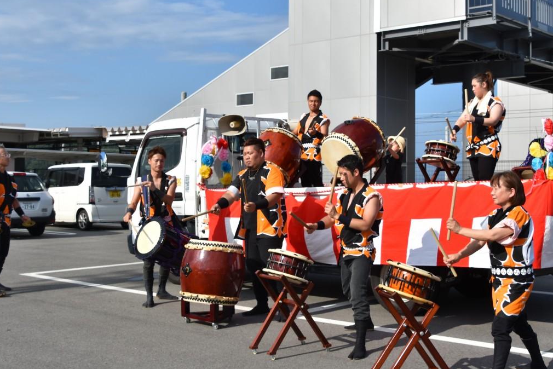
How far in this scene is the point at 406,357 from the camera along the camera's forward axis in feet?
16.4

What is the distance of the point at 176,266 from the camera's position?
785 cm

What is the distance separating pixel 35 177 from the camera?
62.6 feet

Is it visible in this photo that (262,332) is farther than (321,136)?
No

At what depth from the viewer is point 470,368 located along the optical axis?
18.2 ft

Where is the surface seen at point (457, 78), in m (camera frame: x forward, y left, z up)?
(25.93, -7.08, 4.15)

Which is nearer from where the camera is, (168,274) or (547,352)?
(547,352)

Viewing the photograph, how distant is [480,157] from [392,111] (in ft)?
54.4

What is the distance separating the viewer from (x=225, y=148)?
9.67 meters

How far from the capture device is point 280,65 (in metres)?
34.9

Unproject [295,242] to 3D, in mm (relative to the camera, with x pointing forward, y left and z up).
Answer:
(8144, -237, -703)

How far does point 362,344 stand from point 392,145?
3.71 meters

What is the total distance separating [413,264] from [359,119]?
2001mm

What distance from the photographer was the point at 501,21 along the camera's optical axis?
21.3 m

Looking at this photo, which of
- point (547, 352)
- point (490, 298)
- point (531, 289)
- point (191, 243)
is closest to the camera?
point (531, 289)

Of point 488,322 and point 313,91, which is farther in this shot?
point 313,91

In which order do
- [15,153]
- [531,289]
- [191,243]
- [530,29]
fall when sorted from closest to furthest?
[531,289], [191,243], [530,29], [15,153]

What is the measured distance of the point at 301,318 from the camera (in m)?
7.58

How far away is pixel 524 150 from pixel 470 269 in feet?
95.3

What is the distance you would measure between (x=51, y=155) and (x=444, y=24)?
2079 cm

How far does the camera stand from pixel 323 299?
28.9ft

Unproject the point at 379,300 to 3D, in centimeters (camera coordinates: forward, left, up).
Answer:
(713, -110, -124)

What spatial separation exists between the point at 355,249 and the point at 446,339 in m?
1.52
